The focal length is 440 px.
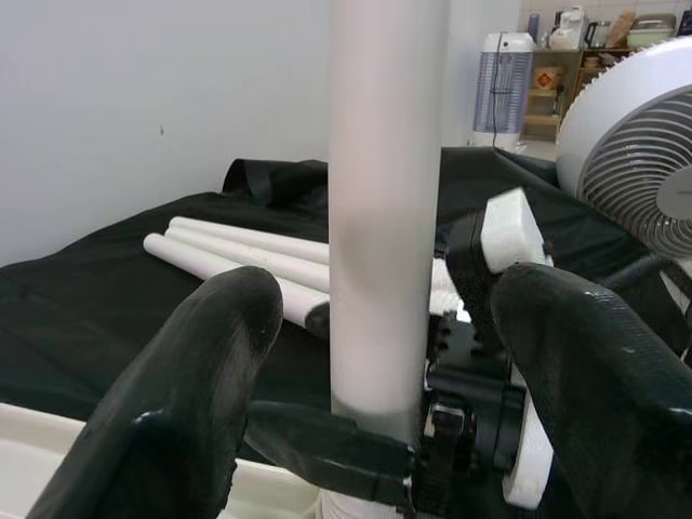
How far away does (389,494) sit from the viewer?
165 millimetres

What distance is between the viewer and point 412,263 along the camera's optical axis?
0.162 metres

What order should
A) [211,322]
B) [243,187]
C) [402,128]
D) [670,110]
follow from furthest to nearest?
[243,187]
[670,110]
[402,128]
[211,322]

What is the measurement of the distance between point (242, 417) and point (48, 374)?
347mm

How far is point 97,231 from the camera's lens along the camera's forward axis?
58.7 centimetres

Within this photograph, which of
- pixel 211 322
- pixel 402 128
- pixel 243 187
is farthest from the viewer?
pixel 243 187

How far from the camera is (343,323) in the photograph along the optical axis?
0.175 metres

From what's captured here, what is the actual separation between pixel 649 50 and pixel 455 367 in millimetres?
573

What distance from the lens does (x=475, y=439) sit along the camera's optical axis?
17.5 cm

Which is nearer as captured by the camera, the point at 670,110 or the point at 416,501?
the point at 416,501

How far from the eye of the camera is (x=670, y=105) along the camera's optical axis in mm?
513

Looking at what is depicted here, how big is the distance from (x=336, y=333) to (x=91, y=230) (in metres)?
0.559

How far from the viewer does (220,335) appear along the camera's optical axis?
70 millimetres

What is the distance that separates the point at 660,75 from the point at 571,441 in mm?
591

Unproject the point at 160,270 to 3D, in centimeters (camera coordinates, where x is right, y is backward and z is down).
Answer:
(-21.9, -49.2, 1.4)

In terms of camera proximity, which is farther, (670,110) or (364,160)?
(670,110)

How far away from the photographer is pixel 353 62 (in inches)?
5.54

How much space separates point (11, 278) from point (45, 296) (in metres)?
0.077

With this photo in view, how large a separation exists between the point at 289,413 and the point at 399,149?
0.374ft

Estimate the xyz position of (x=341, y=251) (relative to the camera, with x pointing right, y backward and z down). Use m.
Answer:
(-0.005, -0.166, -0.003)

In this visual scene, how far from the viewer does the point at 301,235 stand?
543 mm

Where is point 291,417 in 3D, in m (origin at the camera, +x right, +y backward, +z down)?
(-0.025, -0.178, 0.065)
